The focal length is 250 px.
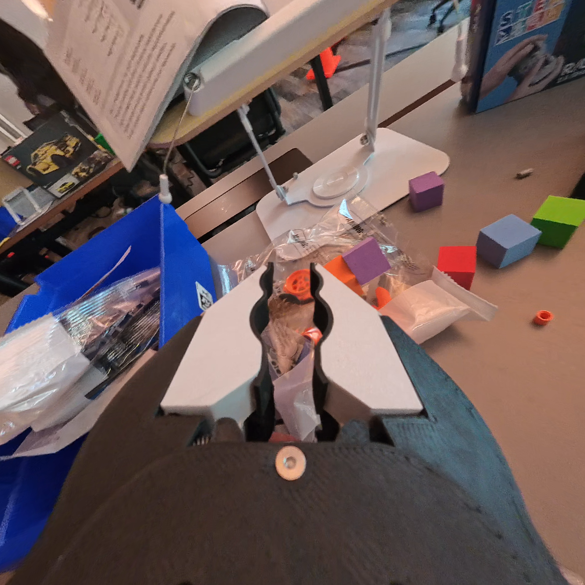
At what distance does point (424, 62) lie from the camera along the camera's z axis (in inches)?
16.85

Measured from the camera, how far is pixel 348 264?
176 millimetres

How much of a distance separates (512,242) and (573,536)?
16.7 centimetres

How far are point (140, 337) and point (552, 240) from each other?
34.2cm

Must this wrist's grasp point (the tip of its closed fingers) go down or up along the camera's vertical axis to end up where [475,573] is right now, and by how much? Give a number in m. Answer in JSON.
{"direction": "down", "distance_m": 0.058}

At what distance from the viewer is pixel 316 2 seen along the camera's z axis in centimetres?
16.6

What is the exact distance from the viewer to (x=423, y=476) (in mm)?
47

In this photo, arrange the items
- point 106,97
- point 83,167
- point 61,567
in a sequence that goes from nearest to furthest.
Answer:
point 61,567 → point 106,97 → point 83,167

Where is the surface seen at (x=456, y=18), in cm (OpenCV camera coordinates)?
(137.8, -229.7, 205.7)

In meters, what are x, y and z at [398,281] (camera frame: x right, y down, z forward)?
(0.090, -0.009, 0.207)

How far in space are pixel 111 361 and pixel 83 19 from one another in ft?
0.872

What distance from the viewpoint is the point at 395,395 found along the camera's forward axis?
0.066 m

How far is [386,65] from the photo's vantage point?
2198 mm

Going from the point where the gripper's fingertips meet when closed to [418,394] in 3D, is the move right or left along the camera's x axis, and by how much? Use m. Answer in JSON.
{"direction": "right", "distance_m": 0.034}

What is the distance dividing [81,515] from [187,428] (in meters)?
0.021

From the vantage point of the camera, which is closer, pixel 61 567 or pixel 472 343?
pixel 61 567

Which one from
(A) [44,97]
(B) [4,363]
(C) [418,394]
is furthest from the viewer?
(A) [44,97]

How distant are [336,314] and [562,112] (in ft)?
1.181

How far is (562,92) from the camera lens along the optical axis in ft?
0.875

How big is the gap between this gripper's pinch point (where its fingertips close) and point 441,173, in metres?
0.234

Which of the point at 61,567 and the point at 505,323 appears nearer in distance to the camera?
the point at 61,567

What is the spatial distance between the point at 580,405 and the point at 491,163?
23.3 cm

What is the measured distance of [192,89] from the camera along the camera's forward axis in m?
0.181

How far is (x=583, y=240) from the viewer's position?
18.3 cm

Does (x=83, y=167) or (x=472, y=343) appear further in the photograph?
(x=83, y=167)

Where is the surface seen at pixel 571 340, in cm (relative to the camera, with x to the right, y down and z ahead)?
(17.7, 3.0, 15.5)

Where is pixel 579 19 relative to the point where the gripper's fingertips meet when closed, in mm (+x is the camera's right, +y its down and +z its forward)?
(268, -239, 77)
